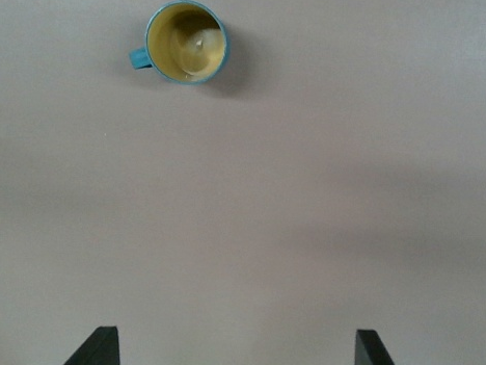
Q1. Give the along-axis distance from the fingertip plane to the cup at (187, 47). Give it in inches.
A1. About 14.3 in

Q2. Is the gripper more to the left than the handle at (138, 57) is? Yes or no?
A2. No

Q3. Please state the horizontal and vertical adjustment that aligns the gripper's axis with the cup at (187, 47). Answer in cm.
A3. Left 8.6 cm, then up 20.0 cm

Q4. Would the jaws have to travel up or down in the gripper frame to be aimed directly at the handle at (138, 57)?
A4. Up

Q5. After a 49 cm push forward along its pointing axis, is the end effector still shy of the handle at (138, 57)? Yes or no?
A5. No

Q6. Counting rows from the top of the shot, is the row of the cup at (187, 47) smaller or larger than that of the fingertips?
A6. Smaller

